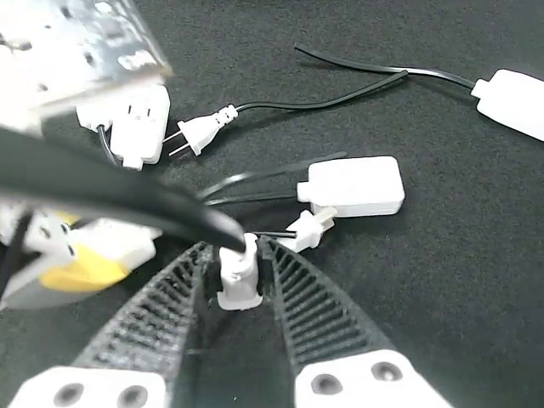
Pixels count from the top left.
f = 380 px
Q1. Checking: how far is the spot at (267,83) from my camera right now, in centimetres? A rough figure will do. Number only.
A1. 28

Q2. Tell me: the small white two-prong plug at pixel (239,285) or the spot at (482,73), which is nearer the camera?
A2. small white two-prong plug at pixel (239,285)

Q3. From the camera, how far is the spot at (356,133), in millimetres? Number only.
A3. 252

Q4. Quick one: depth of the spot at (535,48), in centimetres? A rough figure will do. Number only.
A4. 28

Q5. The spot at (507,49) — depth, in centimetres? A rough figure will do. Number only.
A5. 28

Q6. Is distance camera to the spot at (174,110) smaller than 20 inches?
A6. yes

